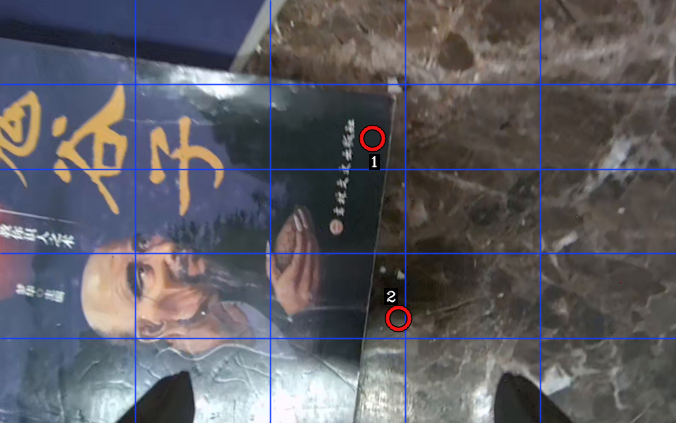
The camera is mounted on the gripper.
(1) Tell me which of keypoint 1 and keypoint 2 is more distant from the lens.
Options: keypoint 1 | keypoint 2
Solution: keypoint 2
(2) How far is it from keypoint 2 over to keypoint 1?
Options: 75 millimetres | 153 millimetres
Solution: 75 millimetres
